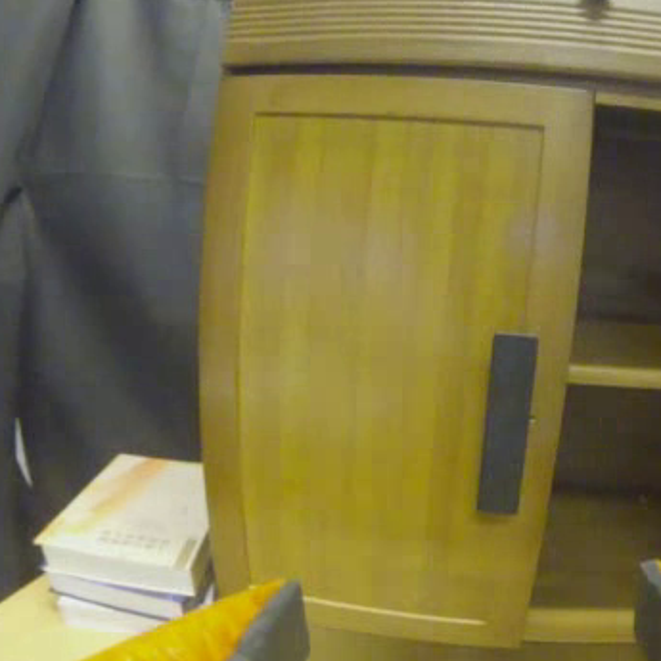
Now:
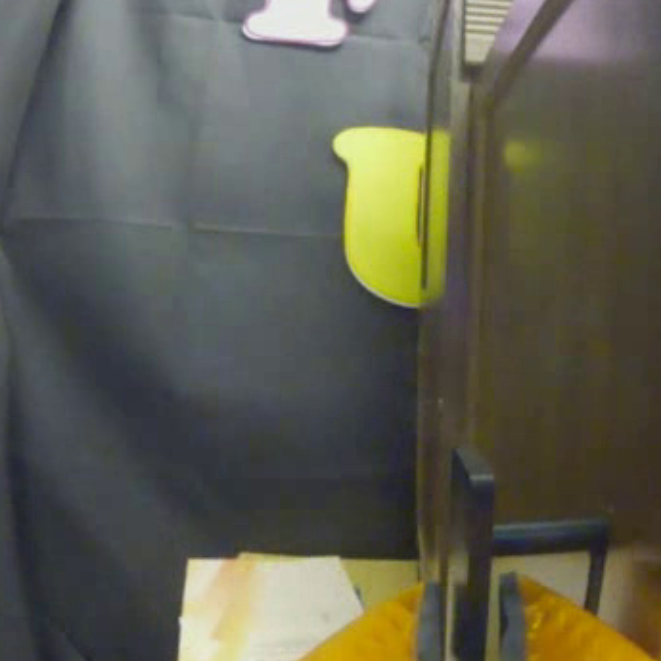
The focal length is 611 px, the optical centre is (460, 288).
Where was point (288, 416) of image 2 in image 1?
hidden
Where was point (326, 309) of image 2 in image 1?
hidden
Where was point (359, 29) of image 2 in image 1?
hidden
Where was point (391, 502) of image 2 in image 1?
hidden
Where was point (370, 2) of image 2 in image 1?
out of view
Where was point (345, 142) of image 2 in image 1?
hidden
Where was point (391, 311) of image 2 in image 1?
hidden
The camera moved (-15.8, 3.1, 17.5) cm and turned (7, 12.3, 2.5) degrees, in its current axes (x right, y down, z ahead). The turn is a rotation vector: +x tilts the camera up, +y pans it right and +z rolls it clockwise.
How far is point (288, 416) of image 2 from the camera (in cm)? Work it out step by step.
Same point in image 1: hidden, so can't triangulate
Estimated depth ≈ 34.4 cm
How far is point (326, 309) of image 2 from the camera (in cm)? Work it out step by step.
Same point in image 1: hidden, so can't triangulate
Estimated depth ≈ 35.4 cm
